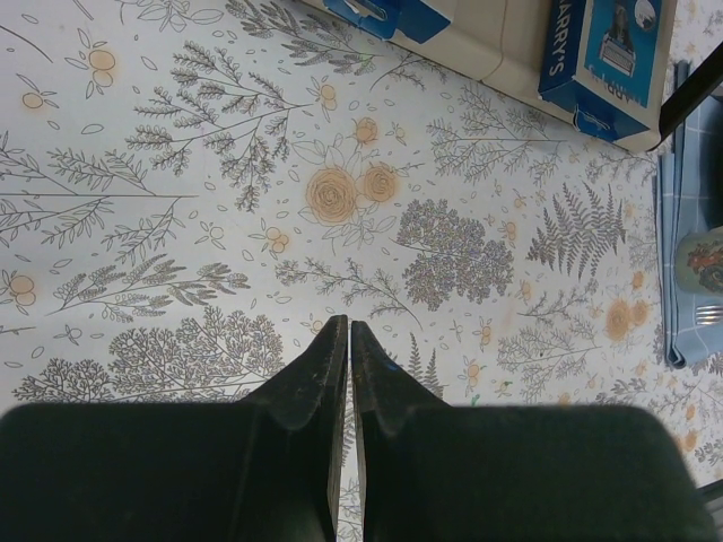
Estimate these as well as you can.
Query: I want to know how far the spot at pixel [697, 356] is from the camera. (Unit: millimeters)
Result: 537 mm
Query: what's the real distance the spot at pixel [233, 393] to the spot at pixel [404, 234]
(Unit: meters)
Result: 0.17 m
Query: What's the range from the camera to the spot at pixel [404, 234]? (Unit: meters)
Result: 0.35 m
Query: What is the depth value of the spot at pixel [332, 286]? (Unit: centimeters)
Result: 32 cm
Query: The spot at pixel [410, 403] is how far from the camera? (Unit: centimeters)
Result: 8 cm
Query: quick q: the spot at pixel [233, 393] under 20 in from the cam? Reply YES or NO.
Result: YES
